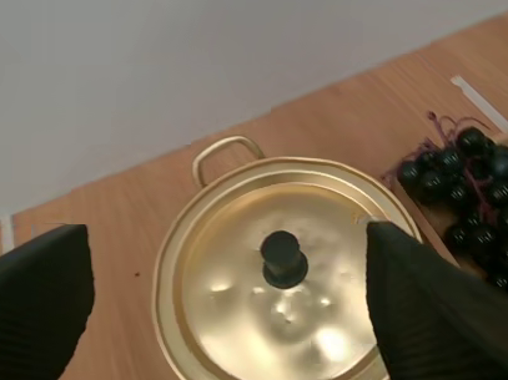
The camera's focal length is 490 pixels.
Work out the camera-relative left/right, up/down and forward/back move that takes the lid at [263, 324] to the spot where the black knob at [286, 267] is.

Right 1.3 cm, then up 3.4 cm, then back 0.3 cm.

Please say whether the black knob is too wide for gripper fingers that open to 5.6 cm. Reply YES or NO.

NO.

